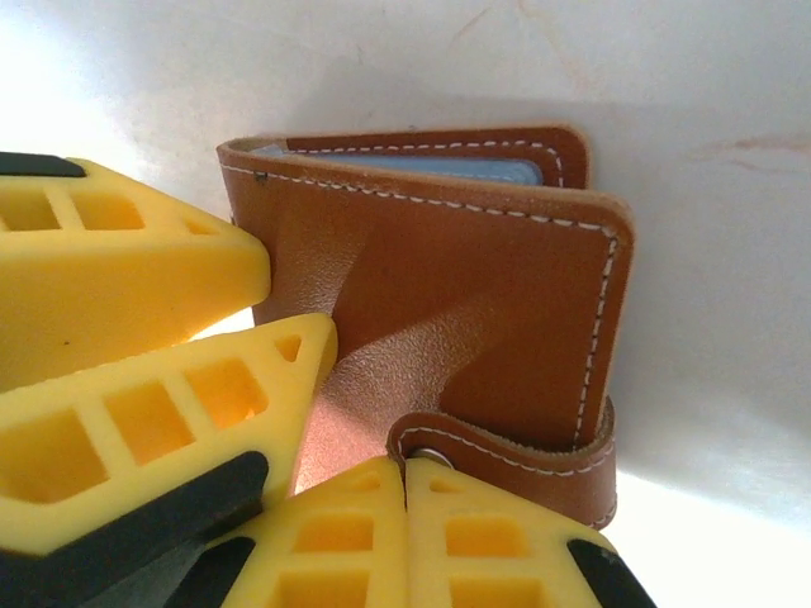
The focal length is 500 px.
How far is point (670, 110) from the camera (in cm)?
6.5
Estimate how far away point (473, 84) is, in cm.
7.7
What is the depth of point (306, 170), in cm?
8.3
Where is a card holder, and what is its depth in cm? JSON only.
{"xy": [472, 285], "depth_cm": 7.3}
